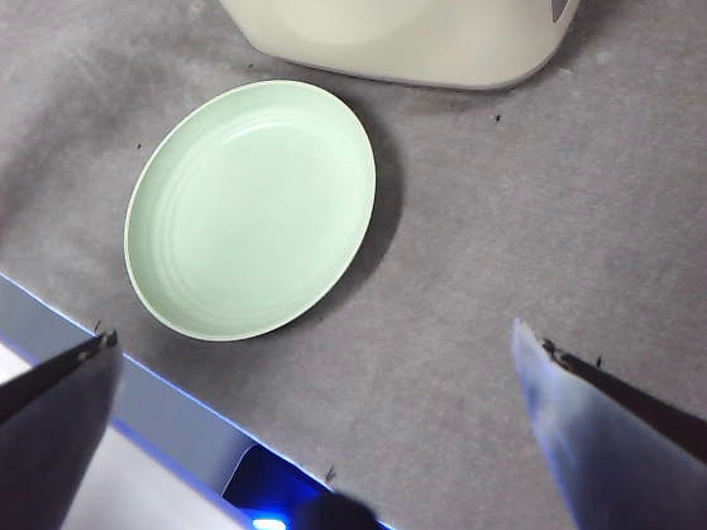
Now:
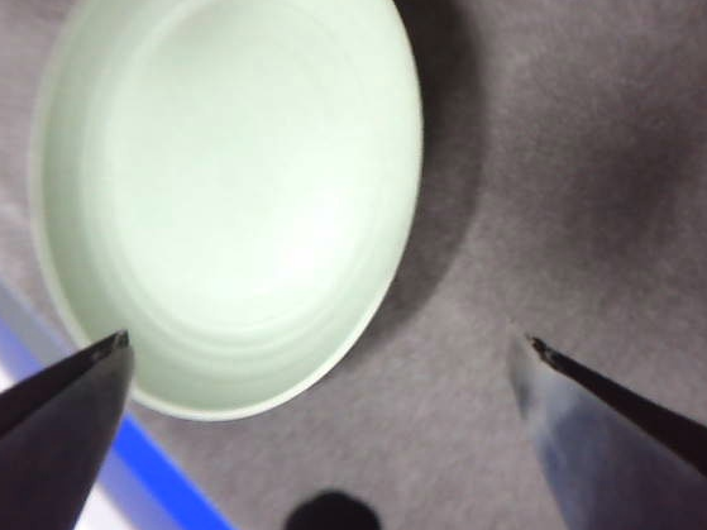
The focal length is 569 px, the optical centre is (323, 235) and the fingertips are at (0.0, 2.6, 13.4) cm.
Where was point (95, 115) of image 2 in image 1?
[168, 194]
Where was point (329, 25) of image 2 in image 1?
[323, 141]
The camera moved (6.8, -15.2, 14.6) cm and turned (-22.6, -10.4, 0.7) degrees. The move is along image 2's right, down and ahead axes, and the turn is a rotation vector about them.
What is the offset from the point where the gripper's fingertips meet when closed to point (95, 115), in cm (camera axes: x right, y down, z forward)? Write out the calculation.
Same point in image 1: (168, 194)
Lens distortion: small
Corrected for the turn = (168, 194) rotated by (22.6, 10.4, -0.7) degrees = (263, -45)
Parallax in x = 263 - 95 = 168 px
Pixels from centre = 263 - 323 = -60 px
Depth = (focal length · move right - pixels from centre · move ahead) / parallax = (569 · 6.8 - (-60) · 14.6) / 168 = (3869.2 - (-876)) / 168 = 4745.2 / 168 = 28.2 cm
Right of the camera = (x - centre x) · depth / focal length = (95 - 323) · 28.2 / 569 = -11.3 cm
Down from the camera = (y - centre y) · depth / focal length = (115 - 235) · 28.2 / 569 = -5.9 cm
From the fingertips = (right, down, depth) - fingertips = (-11.3, -5.9, 28.2) - (0.0, 2.6, 13.4) = (-11.3, -8.5, 14.8) cm
Would the fingertips close on that exact spot? no
